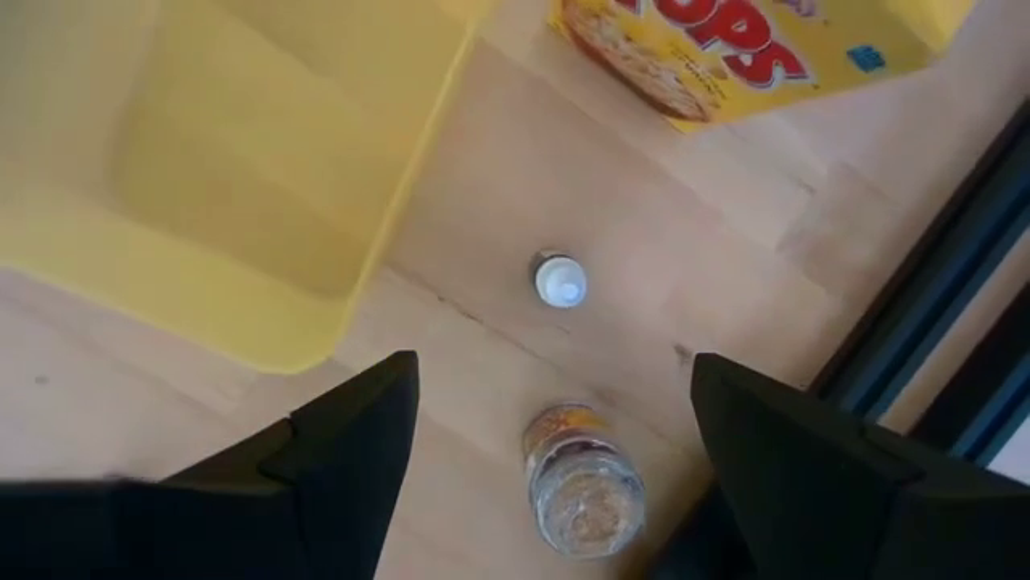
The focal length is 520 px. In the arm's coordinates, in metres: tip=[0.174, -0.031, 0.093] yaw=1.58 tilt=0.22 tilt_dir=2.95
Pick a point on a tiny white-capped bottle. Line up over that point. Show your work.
Tiny white-capped bottle: at (559, 285)
Spot straight below the gripper: (526, 293)
Gap right in the picture ≈ 0.008 m
Gap up in the picture ≈ 0.010 m
Picture right, in the arm's axes = (cos(yaw), sin(yaw)) = (cos(1.58), sin(1.58)) = (-0.009, 1.000)
Picture up, in the arm's axes = (-sin(yaw), cos(yaw)) = (-1.000, -0.009)
Move = gap right * picture right + gap up * picture up = 0.008 * (-0.009, 1.000) + 0.010 * (-1.000, -0.009) = (-0.010, 0.008) m
Goal = tip + move = (0.174, -0.031) + (-0.010, 0.008) = (0.164, -0.023) m
Distance to move = sqrt((-0.010)^2 + 0.008^2) = 0.013 m
Lined up before moving (within 0.02 m)? 0.013 < 0.02, so yes
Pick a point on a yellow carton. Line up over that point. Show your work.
Yellow carton: at (757, 50)
Spot straight below the gripper: (526, 293)
Gap right in the picture ≈ 0.053 m
Gap up in the picture ≈ 0.076 m
Picture right, in the arm's axes = (cos(yaw), sin(yaw)) = (cos(1.58), sin(1.58)) = (-0.009, 1.000)
Picture up, in the arm's axes = (-sin(yaw), cos(yaw)) = (-1.000, -0.009)
Move = gap right * picture right + gap up * picture up = 0.053 * (-0.009, 1.000) + 0.076 * (-1.000, -0.009) = (-0.076, 0.052) m
Goal = tip + move = (0.174, -0.031) + (-0.076, 0.052) = (0.098, 0.021) m
Distance to move = sqrt((-0.076)^2 + 0.052^2) = 0.092 m
Lined up before moving (within 0.02 m)? 0.092 >= 0.02, so no
